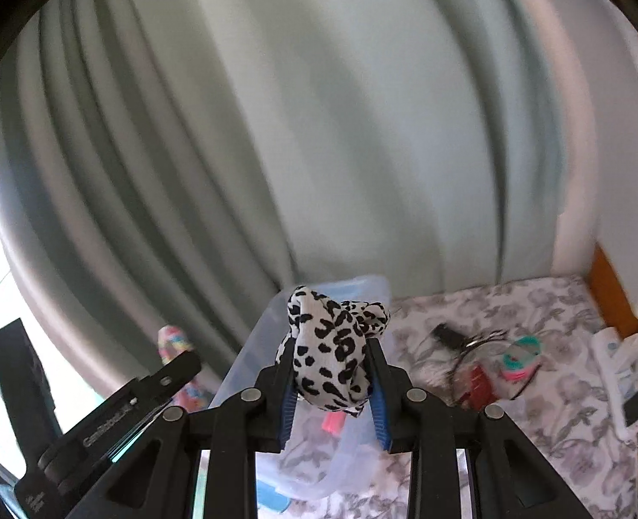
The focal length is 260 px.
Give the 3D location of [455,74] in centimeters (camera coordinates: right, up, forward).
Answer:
(16.5, 23.4, 23.3)

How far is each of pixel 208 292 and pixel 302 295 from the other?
0.365m

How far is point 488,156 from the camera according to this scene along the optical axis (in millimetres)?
285

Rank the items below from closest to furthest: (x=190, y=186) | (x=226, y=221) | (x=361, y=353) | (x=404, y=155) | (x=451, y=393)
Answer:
(x=361, y=353) → (x=451, y=393) → (x=404, y=155) → (x=190, y=186) → (x=226, y=221)

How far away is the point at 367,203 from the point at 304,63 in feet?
0.736

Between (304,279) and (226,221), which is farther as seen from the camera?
(304,279)

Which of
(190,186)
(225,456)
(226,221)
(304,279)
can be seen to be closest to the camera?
(225,456)

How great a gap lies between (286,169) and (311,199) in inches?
2.38

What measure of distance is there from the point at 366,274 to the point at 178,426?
442mm

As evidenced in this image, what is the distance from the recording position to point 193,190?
1.311 ft

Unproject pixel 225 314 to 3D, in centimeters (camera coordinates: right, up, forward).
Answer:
(-17.1, -9.8, 45.1)

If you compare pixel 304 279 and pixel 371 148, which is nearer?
pixel 371 148

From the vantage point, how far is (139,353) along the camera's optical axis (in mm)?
300

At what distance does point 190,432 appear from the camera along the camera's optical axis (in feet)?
0.196

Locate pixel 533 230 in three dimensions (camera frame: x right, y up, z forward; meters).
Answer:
(0.361, 0.057, 0.335)

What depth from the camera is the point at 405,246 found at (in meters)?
0.428

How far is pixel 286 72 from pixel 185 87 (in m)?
0.172

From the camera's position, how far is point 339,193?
382mm

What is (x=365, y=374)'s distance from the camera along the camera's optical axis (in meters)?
0.098

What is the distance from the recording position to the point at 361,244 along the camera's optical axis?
43.8 cm

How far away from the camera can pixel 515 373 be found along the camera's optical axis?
26.7cm

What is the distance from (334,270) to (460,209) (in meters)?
0.249

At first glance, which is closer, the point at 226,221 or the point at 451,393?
the point at 451,393
